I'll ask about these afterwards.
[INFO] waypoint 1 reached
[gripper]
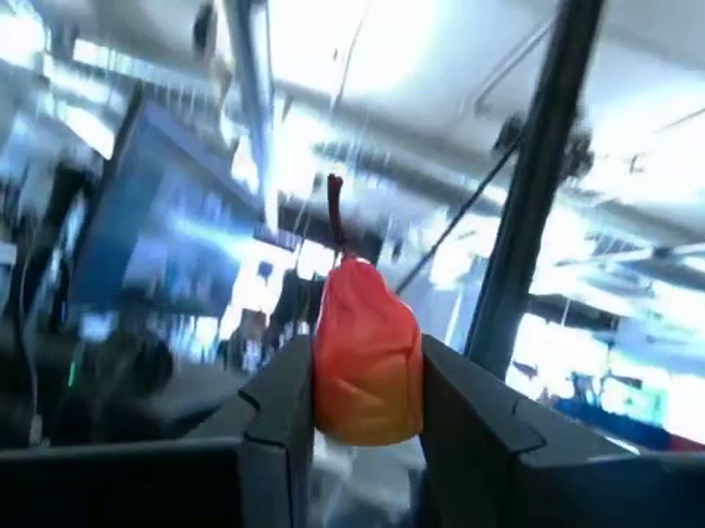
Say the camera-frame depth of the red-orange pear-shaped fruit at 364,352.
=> 0.09 m
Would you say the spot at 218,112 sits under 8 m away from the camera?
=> yes
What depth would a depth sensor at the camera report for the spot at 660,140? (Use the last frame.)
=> 3.47 m
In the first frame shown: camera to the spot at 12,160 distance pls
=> 4.43 m
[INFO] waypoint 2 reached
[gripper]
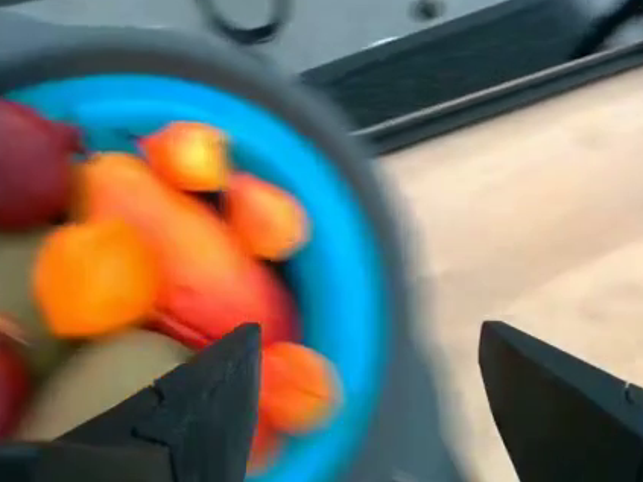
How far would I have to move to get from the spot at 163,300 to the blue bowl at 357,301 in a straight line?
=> 0.07 m
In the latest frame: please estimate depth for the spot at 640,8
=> 0.52 m
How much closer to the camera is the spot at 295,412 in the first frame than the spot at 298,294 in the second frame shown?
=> 0.14 m
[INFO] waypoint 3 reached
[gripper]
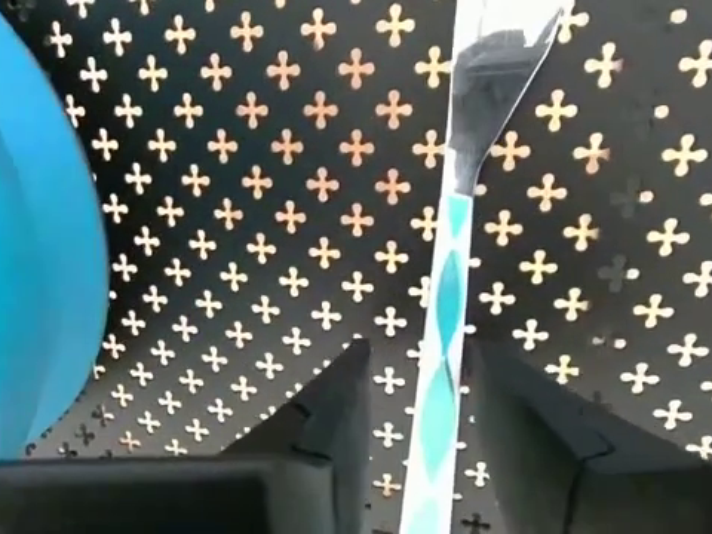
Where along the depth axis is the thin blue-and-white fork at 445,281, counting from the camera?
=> 0.10 m
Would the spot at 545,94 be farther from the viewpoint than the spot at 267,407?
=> no
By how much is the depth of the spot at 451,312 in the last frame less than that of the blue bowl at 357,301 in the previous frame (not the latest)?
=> 0.09 m
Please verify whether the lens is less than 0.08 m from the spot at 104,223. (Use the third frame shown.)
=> no
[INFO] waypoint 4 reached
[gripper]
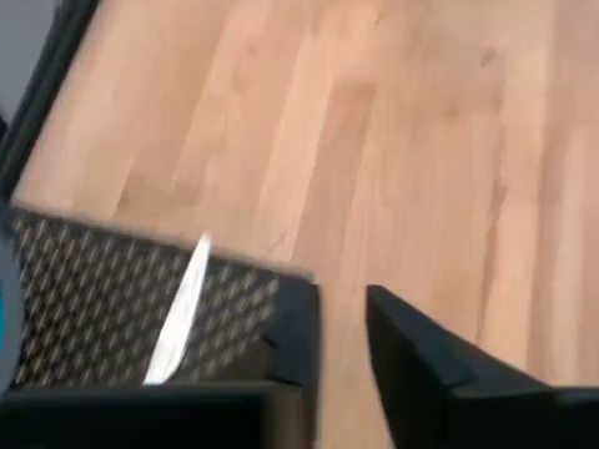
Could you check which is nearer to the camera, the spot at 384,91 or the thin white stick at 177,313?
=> the thin white stick at 177,313
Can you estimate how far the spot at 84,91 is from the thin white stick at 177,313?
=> 0.33 m
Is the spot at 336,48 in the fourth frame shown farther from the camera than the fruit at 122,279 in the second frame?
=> yes
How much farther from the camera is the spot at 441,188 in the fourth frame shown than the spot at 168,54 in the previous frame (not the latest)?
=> 0.31 m
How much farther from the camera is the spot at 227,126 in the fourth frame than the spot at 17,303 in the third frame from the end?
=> 0.26 m
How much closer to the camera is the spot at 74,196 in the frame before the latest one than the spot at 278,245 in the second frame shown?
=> 0.08 m
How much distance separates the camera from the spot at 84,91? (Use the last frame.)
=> 0.44 m
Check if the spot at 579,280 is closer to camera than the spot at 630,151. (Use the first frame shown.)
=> no
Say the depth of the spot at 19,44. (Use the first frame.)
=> 4.06 m
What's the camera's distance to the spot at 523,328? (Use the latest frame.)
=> 0.37 m
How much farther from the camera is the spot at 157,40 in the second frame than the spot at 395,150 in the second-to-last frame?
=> 0.09 m
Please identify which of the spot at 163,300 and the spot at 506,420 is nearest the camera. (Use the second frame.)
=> the spot at 506,420
